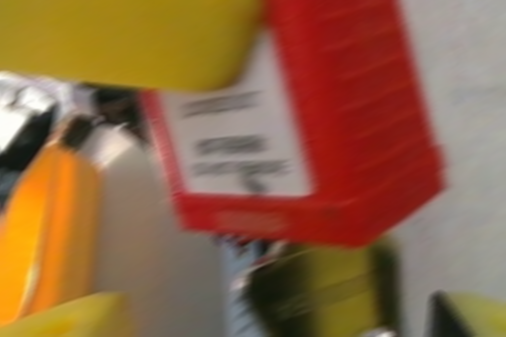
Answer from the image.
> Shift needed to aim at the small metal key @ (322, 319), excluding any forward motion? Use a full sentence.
For the TCP to aim directly at the small metal key @ (322, 319), the required in-plane correction is 0.6cm right and 0.3cm up.
